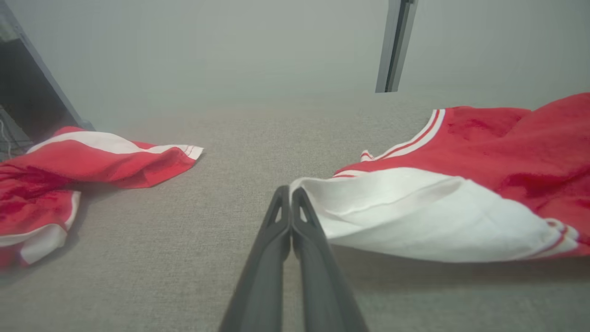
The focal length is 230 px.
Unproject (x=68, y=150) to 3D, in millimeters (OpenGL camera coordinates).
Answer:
(-230, 10, -224)

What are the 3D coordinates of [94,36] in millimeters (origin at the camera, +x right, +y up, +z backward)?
(-526, 328, -573)

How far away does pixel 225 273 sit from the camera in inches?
6.44

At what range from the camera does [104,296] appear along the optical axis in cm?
15.9

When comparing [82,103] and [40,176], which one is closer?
[40,176]

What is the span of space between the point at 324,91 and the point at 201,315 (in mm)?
633

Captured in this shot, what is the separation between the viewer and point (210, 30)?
577 mm

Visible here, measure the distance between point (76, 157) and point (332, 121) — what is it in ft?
0.966

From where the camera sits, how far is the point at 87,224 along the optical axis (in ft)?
0.696

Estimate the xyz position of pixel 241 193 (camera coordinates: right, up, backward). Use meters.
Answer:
(-0.050, -0.032, -0.219)

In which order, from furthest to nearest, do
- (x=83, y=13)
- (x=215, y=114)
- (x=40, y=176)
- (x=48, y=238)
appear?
1. (x=83, y=13)
2. (x=215, y=114)
3. (x=40, y=176)
4. (x=48, y=238)

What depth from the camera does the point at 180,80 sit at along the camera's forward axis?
0.658m

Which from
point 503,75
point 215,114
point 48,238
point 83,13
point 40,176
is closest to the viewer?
point 48,238

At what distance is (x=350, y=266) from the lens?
15.8 cm

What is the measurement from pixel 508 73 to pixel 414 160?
2.466 feet

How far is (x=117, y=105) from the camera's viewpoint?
27.66 inches

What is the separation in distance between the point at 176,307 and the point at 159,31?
0.662 m

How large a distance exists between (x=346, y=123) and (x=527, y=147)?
183 mm

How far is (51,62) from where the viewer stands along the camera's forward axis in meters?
0.609

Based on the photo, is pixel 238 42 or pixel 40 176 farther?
pixel 238 42

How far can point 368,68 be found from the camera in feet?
2.114

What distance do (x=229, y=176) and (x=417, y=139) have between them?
0.686ft

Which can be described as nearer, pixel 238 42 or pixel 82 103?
pixel 238 42
